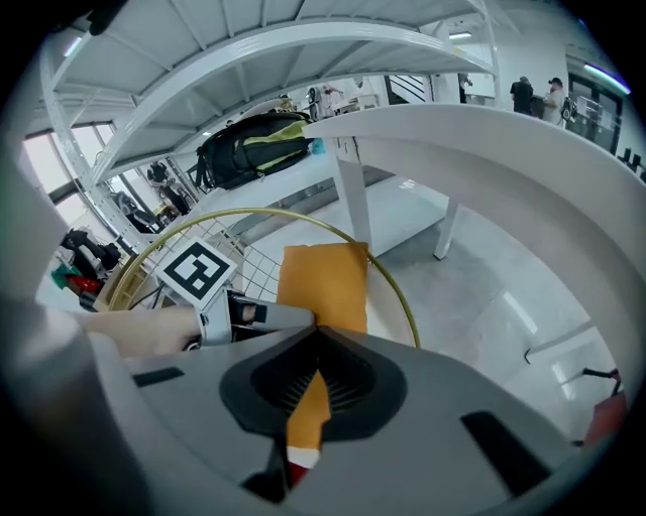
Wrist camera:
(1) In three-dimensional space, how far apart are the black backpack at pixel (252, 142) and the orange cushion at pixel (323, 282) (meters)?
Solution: I get 0.479 m.
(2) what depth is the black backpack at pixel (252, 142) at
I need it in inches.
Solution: Roughly 15.5 in from the viewpoint.
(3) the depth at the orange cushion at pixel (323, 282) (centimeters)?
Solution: Depth: 25.4 cm.
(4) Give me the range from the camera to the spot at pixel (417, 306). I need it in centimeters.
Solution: 67.6 cm or so.
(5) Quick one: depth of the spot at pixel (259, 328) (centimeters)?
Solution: Close to 14.9 cm.
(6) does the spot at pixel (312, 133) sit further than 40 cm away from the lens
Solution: nope
